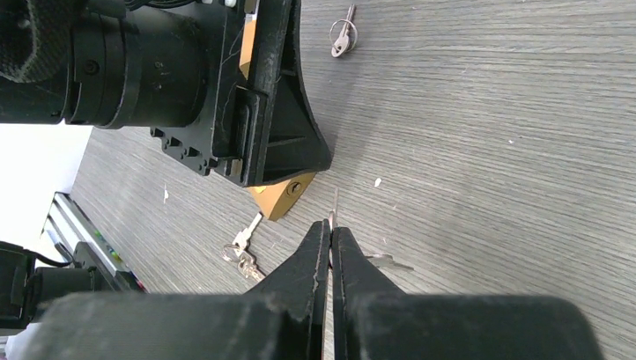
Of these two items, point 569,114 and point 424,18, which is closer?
point 569,114

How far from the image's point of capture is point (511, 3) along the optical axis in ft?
0.69

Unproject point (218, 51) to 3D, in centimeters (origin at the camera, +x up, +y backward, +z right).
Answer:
(6.0, -18.2, -4.6)

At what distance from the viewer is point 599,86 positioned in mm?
171

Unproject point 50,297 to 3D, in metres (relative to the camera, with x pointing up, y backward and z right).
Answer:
(-0.130, -0.428, -0.294)

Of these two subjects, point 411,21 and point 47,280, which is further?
point 47,280

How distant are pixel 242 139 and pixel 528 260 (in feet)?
0.50

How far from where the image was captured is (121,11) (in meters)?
0.17

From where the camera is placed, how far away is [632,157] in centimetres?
15.6

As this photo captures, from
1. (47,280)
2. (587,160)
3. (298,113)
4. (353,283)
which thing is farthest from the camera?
(47,280)

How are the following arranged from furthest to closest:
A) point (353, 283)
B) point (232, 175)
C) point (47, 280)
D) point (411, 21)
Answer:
point (47, 280), point (411, 21), point (232, 175), point (353, 283)

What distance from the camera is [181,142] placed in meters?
0.22

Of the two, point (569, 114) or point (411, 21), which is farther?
point (411, 21)

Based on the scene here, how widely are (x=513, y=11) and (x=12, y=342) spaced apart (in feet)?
2.84

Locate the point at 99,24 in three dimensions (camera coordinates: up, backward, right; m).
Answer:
(0.062, -0.157, -0.086)

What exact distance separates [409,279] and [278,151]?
0.11 meters

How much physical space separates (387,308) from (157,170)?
468 millimetres

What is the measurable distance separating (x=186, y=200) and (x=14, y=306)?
0.20m

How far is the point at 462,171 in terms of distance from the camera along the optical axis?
0.677ft

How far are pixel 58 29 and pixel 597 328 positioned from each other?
0.23m

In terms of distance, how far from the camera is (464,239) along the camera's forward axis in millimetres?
197

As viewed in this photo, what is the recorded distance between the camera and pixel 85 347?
0.03m

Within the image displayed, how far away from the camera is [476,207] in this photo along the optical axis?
7.75 inches
